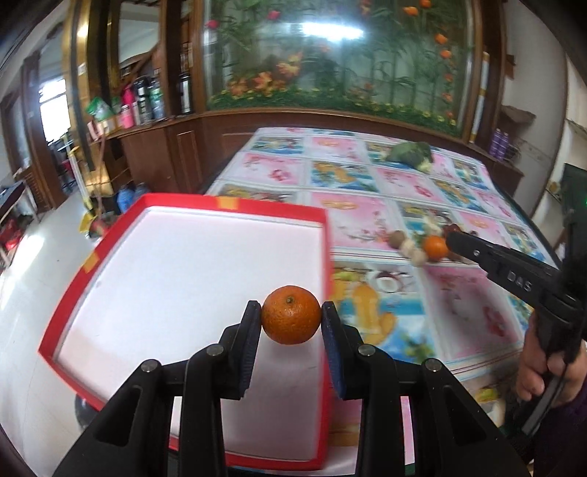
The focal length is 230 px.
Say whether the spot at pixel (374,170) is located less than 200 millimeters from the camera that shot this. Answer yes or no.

No.

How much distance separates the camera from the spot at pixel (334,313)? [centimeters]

10.7 centimeters.

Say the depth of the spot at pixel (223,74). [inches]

41.5 inches.

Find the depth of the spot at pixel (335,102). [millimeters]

1144 millimeters.

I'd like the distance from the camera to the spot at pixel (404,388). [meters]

0.063 meters.

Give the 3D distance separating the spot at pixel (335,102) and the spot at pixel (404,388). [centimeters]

144.5 centimeters.

